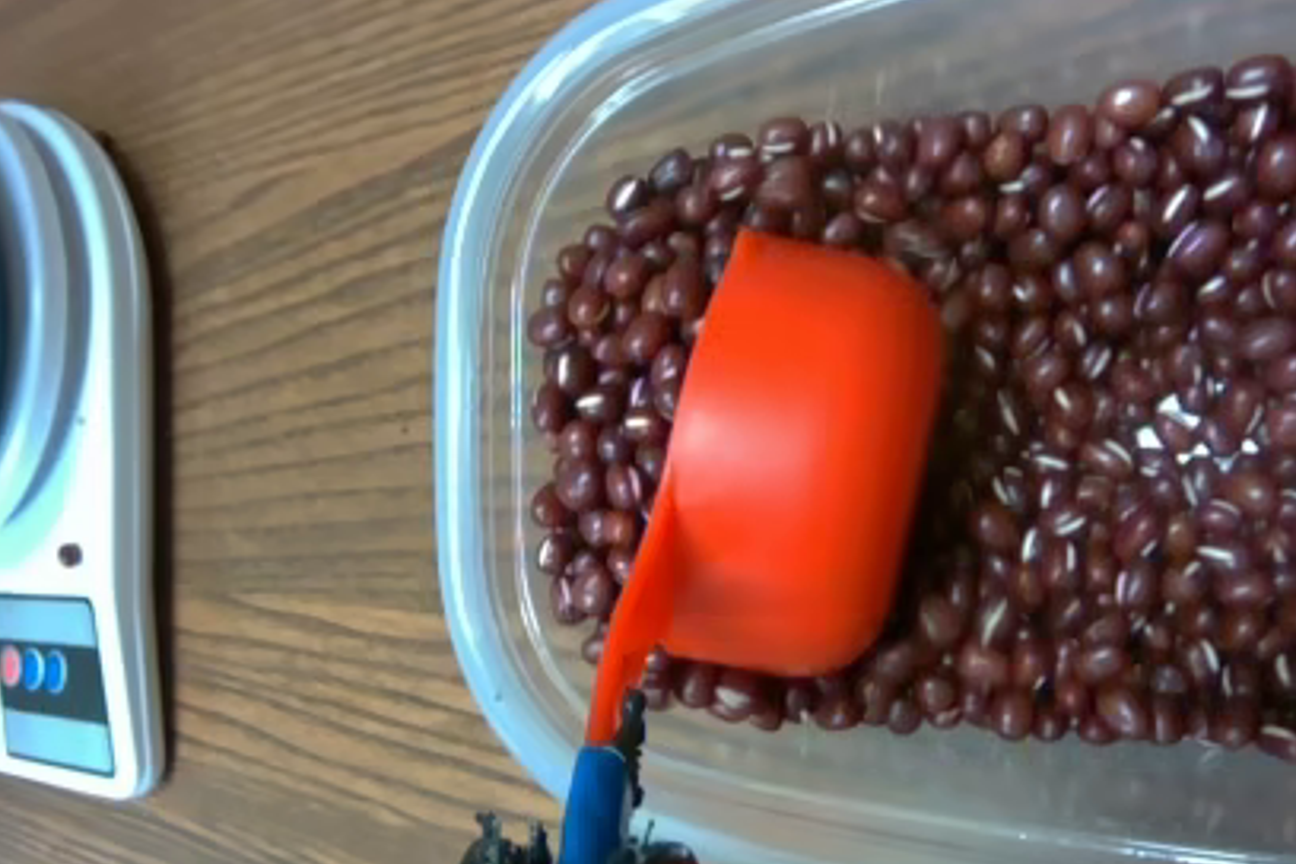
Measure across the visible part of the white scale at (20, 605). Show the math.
Real span ≈ 21.2 cm
Edges: (2, 104), (25, 777)
Span in the image = √((25 − 2)² + (777 − 104)²) = 673 px
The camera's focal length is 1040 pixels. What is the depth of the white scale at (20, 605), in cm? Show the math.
Distance from the camera = focal length × real span / span in the image = 1040 × 21.2 / 673 = 32.8 cm
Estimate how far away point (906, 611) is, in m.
0.153
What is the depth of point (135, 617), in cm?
30.3
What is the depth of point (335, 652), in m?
0.274
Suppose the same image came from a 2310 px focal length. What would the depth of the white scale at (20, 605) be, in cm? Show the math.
Distance from the camera = focal length × real span / span in the image = 2310 × 21.2 / 673 = 72.8 cm
